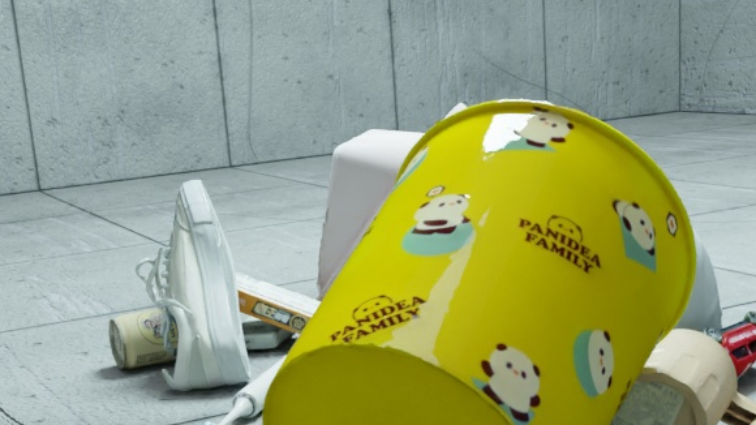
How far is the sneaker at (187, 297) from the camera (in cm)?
122.7
